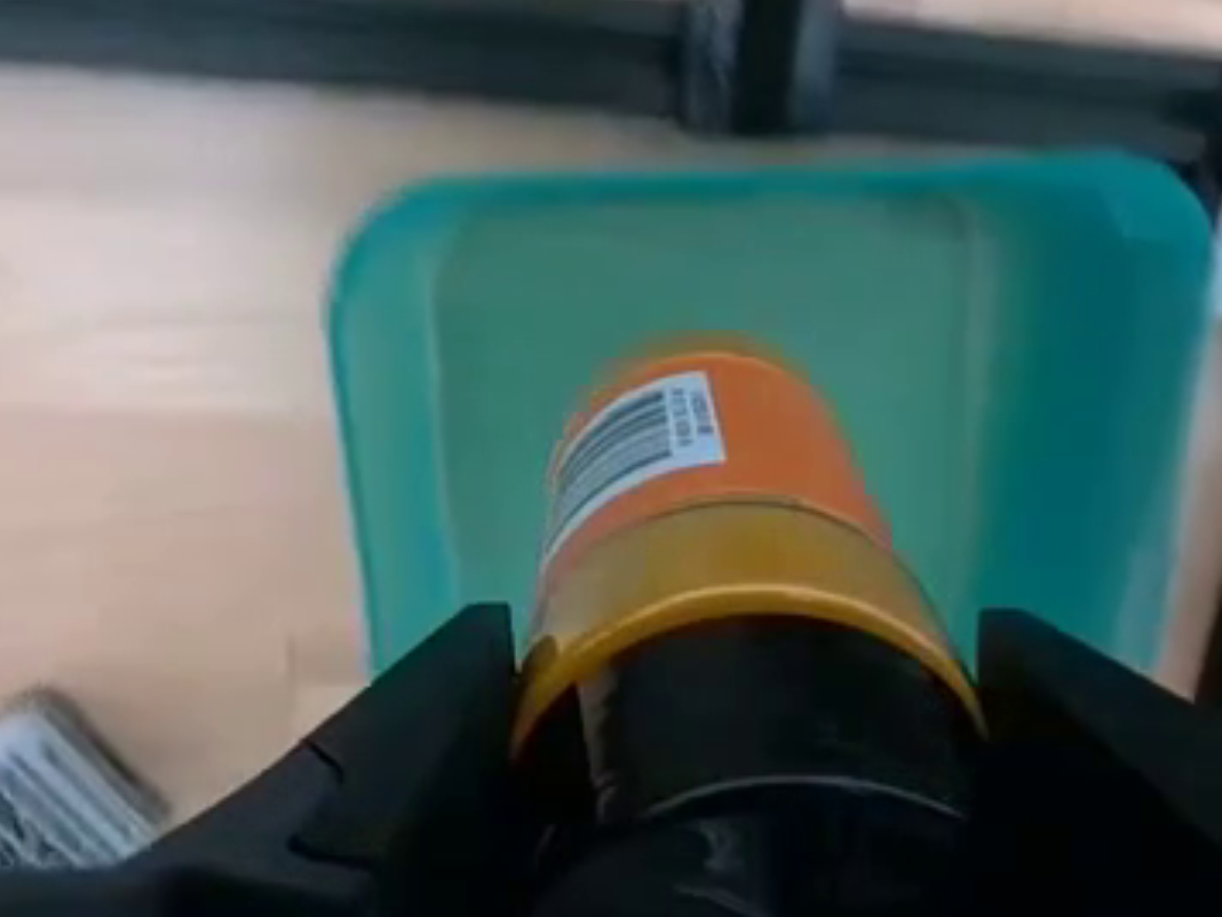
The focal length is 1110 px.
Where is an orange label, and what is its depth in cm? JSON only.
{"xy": [701, 431], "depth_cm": 11.4}
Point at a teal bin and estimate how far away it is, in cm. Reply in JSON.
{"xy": [976, 293], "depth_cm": 22.5}
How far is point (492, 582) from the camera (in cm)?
23.3
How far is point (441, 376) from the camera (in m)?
0.217
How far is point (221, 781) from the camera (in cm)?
24.2
